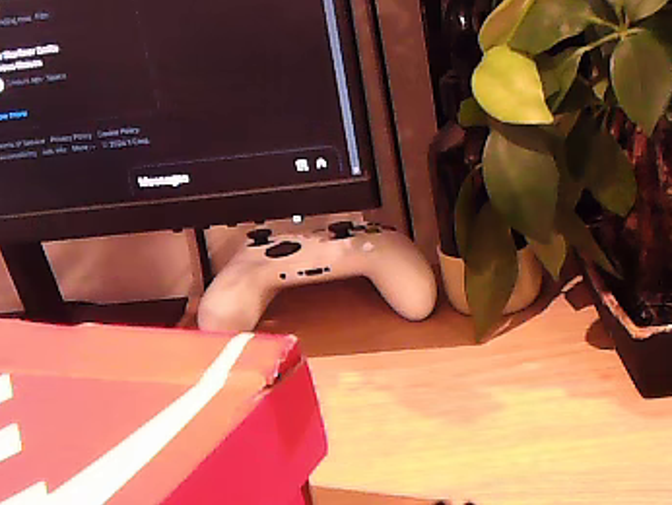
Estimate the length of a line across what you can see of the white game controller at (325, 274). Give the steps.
Real span ~ 14.8 cm
Edge pixels: (211, 282), (430, 267)
Span in the image = sqrt((430 - 211)**2 + (282 - 267)**2) = 220 px
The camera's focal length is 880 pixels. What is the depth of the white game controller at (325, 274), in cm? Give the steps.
Depth = focal length * real span / span in the image = 880 * 14.8 / 220 = 59.2 cm
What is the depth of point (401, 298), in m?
0.583
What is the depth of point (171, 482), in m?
0.261
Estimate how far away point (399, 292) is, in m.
0.583
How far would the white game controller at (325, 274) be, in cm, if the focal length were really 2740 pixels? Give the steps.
Depth = focal length * real span / span in the image = 2740 * 14.8 / 220 = 184.3 cm
